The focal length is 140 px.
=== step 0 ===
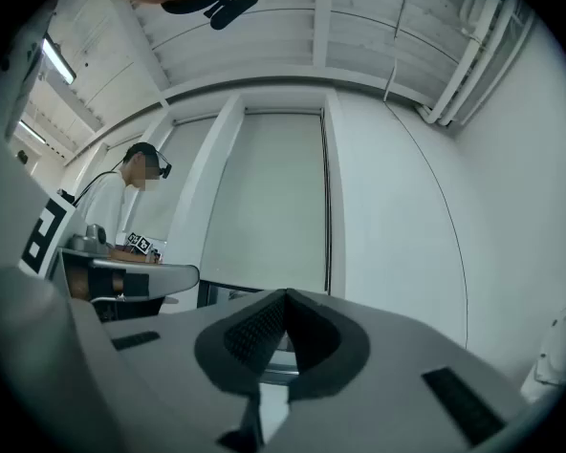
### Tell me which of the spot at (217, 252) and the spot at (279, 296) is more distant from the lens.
The spot at (217, 252).

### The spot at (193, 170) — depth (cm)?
Approximately 72.2 cm.

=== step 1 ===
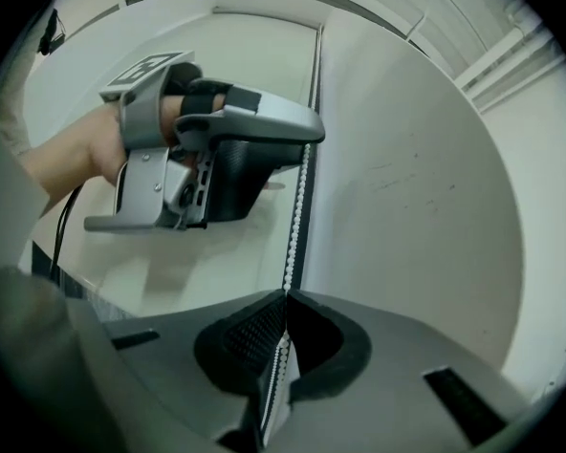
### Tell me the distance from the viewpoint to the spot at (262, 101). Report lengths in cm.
Depth: 9.2 cm.

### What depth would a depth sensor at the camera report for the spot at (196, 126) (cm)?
The camera is 9.1 cm from the spot at (196, 126).

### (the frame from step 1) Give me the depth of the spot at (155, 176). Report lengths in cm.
Its depth is about 8.2 cm.

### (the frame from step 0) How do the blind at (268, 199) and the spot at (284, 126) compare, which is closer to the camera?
I'd say the blind at (268, 199).

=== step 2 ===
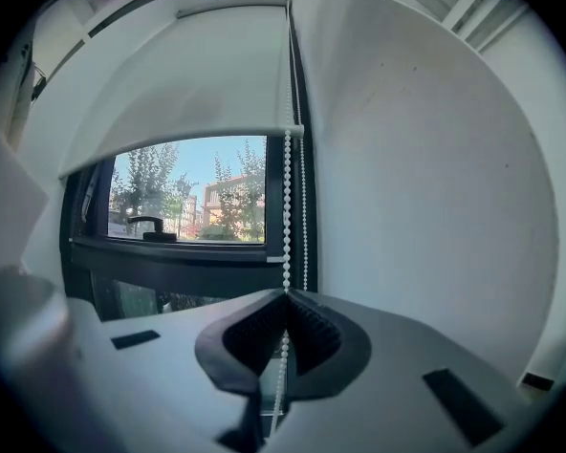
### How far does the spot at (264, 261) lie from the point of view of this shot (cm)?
Roughly 24.7 cm.

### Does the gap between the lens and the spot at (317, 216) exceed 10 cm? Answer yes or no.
yes

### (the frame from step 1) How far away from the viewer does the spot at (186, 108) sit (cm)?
Roughly 7.9 cm from the viewpoint.

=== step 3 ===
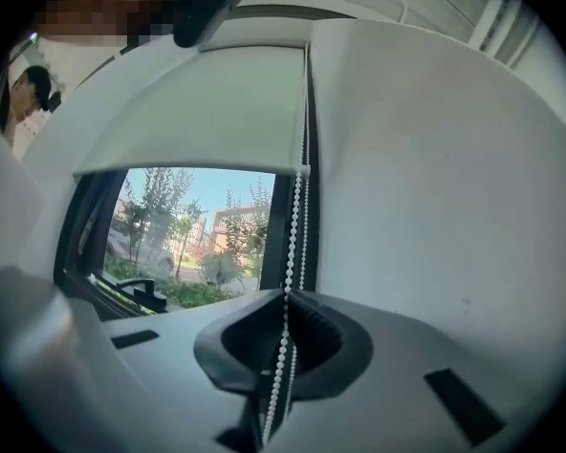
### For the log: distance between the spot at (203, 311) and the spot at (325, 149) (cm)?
Straight line: 27.4 cm.

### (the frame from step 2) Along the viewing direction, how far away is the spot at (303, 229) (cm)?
It's about 21.9 cm away.

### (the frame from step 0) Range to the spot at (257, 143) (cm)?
101.1 cm, roughly.

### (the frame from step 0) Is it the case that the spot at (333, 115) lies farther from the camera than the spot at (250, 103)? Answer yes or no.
no

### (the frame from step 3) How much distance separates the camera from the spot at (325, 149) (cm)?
I'd say 23.2 cm.

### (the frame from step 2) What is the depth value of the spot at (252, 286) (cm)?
It's about 25.7 cm away.

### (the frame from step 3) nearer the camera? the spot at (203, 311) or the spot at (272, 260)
Closer: the spot at (203, 311)

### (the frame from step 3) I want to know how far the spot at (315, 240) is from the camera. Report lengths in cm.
It's 21.3 cm away.

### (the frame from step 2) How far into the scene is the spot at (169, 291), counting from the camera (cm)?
Roughly 24.4 cm.

